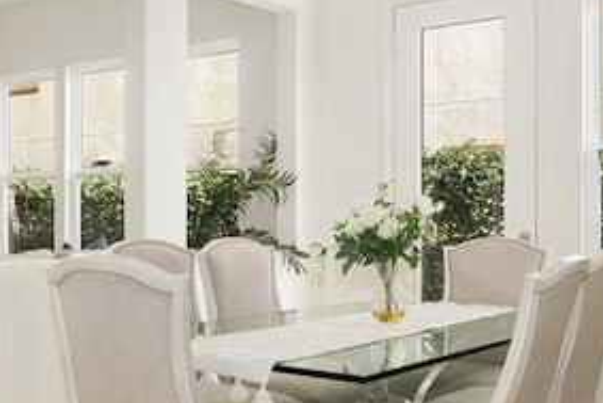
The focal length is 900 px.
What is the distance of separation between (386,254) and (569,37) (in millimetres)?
2537

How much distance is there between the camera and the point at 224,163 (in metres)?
6.34

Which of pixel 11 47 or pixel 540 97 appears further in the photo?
pixel 11 47

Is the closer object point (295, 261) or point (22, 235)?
point (295, 261)

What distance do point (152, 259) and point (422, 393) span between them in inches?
44.8

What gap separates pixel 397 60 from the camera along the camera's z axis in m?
5.75

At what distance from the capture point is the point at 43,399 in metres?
4.12

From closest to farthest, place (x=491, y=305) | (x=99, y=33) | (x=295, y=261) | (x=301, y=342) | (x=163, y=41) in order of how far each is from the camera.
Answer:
(x=301, y=342), (x=491, y=305), (x=163, y=41), (x=295, y=261), (x=99, y=33)

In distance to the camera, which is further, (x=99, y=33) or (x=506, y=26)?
(x=99, y=33)

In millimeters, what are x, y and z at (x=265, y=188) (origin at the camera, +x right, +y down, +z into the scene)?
(-235, -80, 5721)

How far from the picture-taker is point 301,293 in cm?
599

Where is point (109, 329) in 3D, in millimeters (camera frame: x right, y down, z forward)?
(-464, 309, 2134)

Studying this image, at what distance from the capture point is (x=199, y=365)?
245 cm

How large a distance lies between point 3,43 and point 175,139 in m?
3.69

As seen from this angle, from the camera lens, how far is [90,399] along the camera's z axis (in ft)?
7.34

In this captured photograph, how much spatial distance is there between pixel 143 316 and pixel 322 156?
4.03 m

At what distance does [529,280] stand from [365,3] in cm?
390

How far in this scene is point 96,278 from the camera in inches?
84.1

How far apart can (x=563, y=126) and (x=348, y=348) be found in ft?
9.65

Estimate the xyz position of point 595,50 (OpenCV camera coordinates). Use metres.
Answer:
(1.62, -0.83, 5.09)

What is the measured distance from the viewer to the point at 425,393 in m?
3.39

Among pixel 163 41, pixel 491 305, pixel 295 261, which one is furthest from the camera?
pixel 295 261

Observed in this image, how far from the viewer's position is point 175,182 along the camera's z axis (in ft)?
15.8
